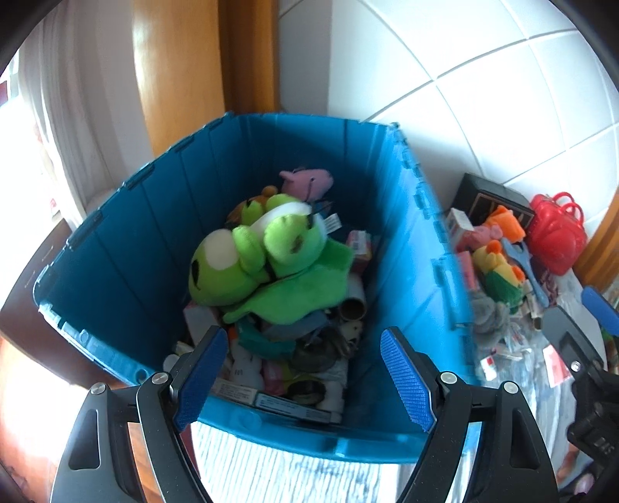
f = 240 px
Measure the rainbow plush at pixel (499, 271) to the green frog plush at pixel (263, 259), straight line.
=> approx. 509 mm
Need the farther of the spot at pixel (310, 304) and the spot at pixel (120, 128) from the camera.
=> the spot at pixel (120, 128)
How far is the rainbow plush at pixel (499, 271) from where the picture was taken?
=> approx. 411 mm
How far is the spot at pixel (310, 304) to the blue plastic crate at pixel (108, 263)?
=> approx. 276 mm
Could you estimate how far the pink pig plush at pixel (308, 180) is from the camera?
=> approx. 533 mm
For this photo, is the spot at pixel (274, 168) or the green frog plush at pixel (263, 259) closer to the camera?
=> the green frog plush at pixel (263, 259)
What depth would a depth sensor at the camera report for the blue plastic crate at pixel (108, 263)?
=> approx. 235 mm
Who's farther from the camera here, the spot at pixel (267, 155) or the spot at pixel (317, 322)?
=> the spot at pixel (267, 155)
